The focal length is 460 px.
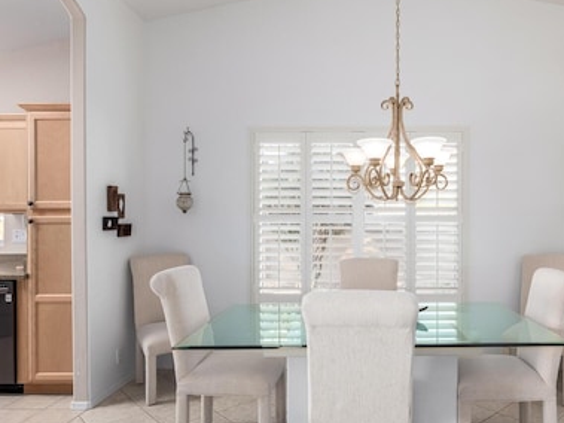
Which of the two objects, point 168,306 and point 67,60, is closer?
point 168,306

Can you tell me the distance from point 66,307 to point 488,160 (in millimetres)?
3563

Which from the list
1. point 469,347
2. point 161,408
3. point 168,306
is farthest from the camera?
point 161,408

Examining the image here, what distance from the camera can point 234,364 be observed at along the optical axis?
2.65m

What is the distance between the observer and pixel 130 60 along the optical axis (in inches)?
162

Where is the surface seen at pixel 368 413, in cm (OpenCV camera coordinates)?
(36, 83, 183)

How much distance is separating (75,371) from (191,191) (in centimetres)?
166

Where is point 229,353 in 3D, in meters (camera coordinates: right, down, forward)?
(-0.30, 0.87, 2.86)

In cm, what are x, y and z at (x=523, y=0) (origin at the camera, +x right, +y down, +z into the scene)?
(211, -185, 376)

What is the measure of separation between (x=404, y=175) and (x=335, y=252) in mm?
909

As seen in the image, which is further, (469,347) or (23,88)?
(23,88)

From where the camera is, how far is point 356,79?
157 inches

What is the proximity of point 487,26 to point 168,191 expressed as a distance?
3168 millimetres

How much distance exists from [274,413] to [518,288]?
2320mm

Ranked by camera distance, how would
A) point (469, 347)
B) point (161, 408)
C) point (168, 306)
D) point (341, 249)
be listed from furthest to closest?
point (341, 249) → point (161, 408) → point (168, 306) → point (469, 347)

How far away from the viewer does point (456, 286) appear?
3.81 m

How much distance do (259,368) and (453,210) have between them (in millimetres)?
2244

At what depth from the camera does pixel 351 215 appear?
157 inches

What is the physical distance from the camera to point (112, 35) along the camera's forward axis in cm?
382

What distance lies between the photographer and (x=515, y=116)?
3.76 meters

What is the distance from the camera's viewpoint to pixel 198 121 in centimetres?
427

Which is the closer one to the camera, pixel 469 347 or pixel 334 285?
pixel 469 347

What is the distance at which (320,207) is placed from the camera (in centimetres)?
405
